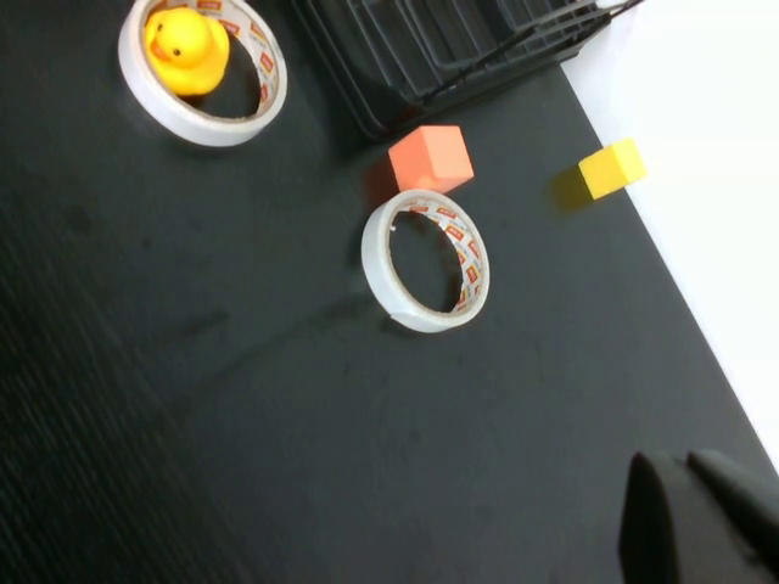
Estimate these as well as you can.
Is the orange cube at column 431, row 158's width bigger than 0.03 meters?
Yes.
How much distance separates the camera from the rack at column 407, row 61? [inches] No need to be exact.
20 inches from the camera.
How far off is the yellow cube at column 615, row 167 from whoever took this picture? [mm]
Looks like 619 millimeters.
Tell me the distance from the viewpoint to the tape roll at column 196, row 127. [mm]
The depth is 402 millimeters.
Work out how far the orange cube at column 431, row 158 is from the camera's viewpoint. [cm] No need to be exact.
The orange cube at column 431, row 158 sits about 48 centimeters away.
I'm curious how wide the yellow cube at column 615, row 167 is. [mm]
Looks like 50 millimeters.
